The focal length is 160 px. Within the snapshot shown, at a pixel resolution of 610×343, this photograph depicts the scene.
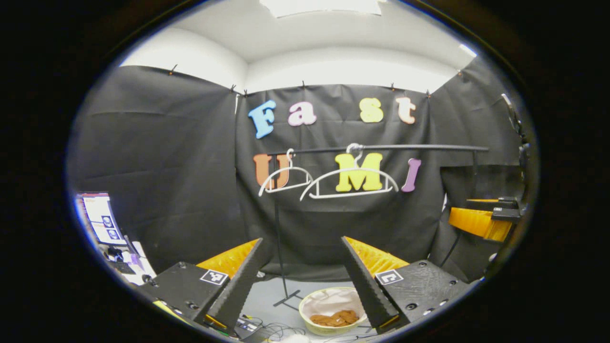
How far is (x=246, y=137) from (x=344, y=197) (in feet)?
3.156

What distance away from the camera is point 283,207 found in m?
1.182

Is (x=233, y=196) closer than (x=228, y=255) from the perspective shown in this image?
No

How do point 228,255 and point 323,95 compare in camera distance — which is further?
point 323,95

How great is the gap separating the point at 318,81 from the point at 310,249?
1.636m

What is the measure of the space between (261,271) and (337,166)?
1.367 m

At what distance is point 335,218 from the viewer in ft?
3.612

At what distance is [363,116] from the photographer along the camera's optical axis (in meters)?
1.009

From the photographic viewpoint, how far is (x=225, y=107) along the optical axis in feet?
3.404

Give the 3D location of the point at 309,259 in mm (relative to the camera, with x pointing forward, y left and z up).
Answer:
(1167, -48, -869)

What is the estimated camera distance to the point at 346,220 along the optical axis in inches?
42.65

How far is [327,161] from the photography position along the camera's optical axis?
1.082 metres

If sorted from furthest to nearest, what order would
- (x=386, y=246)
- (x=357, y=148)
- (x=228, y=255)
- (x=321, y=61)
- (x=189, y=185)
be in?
(x=321, y=61) > (x=386, y=246) > (x=189, y=185) > (x=357, y=148) > (x=228, y=255)

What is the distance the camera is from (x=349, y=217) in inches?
42.40

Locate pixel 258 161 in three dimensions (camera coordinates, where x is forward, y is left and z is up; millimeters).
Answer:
(1197, 367, 121)

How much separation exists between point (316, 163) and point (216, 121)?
0.864 m

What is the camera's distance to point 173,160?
67.9cm

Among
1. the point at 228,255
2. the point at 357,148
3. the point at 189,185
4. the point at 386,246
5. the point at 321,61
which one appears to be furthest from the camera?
the point at 321,61

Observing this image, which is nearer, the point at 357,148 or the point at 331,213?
the point at 357,148

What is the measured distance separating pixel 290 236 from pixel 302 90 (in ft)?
4.614

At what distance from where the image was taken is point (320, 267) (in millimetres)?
1137

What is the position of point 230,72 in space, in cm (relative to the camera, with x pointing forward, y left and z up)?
(139.0, 94.9, 150.6)

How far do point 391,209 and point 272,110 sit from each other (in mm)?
1298
